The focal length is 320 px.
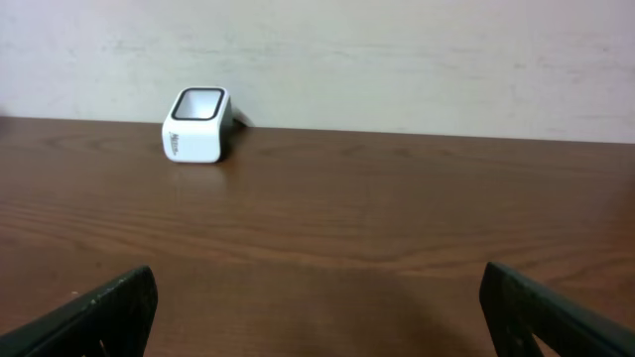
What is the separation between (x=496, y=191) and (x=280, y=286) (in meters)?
0.32

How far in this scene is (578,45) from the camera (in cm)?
49.1

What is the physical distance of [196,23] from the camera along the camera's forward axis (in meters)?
0.54

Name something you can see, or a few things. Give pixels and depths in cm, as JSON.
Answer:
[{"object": "boxy white scanner", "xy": [196, 126], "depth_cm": 46.9}, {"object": "grained wooden table", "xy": [398, 228], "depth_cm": 36.7}]

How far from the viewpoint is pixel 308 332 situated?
0.26 m

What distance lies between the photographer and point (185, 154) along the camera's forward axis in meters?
0.49

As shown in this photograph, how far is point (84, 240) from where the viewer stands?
350 millimetres

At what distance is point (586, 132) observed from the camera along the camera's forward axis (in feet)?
1.83

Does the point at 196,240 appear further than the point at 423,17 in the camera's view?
No

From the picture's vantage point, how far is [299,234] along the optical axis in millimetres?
359

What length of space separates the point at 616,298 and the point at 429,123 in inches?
14.38

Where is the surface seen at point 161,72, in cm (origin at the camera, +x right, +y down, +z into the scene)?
(-28.1, -19.3, 58.8)

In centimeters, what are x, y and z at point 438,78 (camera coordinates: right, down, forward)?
(20.8, -16.6, 53.9)

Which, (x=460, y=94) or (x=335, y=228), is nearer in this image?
(x=335, y=228)

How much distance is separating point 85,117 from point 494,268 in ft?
2.56

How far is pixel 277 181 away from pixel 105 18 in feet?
1.42

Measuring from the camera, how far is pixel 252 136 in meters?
0.58
